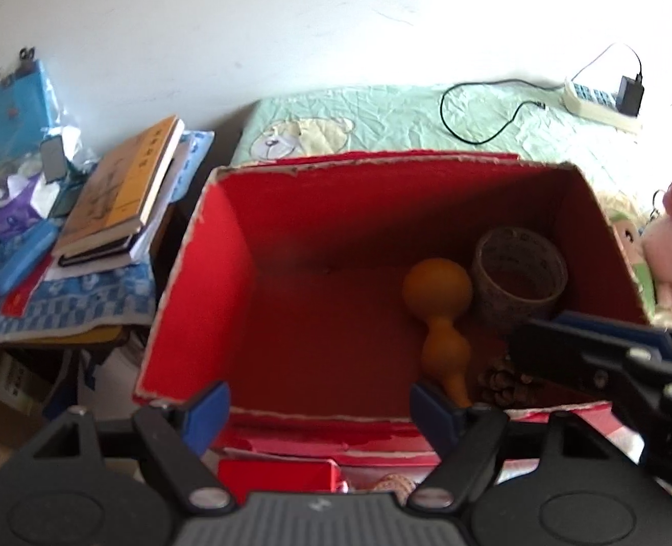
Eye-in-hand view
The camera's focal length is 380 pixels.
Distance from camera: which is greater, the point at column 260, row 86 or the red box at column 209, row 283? the point at column 260, row 86
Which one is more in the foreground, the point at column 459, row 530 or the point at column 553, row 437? the point at column 459, row 530
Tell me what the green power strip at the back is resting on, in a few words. The power strip is white, resting on pale green fabric.
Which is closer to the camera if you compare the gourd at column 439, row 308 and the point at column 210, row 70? the gourd at column 439, row 308
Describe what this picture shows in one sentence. A gripper is positioned over an open red box holding an orange gourd-shaped object, a roll of tape and a pine cone, with books and other items on a table to the left.
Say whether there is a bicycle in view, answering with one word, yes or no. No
